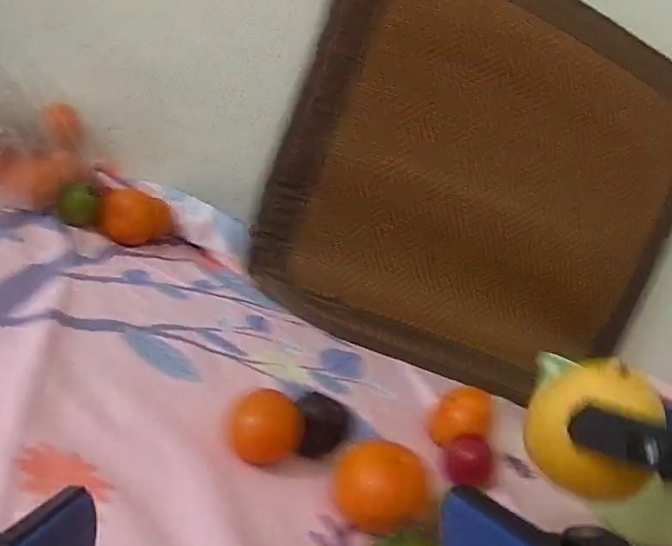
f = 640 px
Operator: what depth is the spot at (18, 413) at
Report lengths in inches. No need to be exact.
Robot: Estimated at 8 in.
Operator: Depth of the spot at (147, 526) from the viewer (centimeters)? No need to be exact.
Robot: Approximately 19 cm.
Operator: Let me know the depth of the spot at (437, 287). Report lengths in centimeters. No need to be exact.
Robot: It's about 54 cm away.
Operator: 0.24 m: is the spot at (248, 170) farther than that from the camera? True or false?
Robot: true
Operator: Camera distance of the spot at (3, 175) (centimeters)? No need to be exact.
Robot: It's about 35 cm away.
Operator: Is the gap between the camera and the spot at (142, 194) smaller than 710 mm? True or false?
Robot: true
